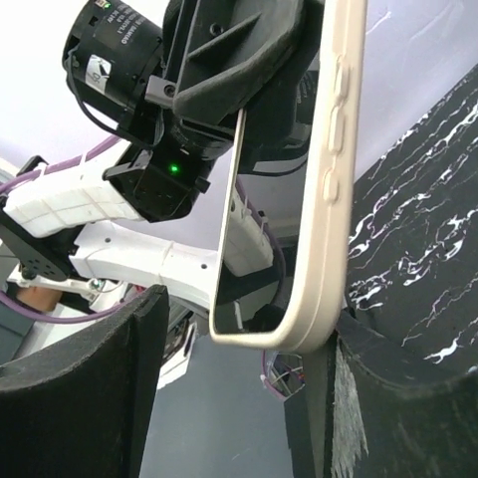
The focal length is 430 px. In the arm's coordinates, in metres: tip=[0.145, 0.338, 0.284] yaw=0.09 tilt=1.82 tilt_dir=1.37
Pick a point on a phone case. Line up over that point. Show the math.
Phone case: at (301, 334)
Spot straight below the gripper: (230, 294)
Error right in the picture: about 0.027 m
Error up in the picture: about -0.047 m
Picture right, in the arm's axes = (cos(yaw), sin(yaw)) = (cos(0.09), sin(0.09)) = (0.996, 0.090)
Picture up, in the arm's axes = (-sin(yaw), cos(yaw)) = (-0.090, 0.996)
Move = error right * picture right + error up * picture up = 0.027 * (0.996, 0.090) + (-0.047) * (-0.090, 0.996) = (0.031, -0.044) m
New position = tip + move = (0.145, 0.338) + (0.031, -0.044) = (0.176, 0.294) m
Distance to move = sqrt(0.031^2 + (-0.044)^2) = 0.054 m
Lined up already (within 0.02 m)? 0.054 >= 0.02, so no
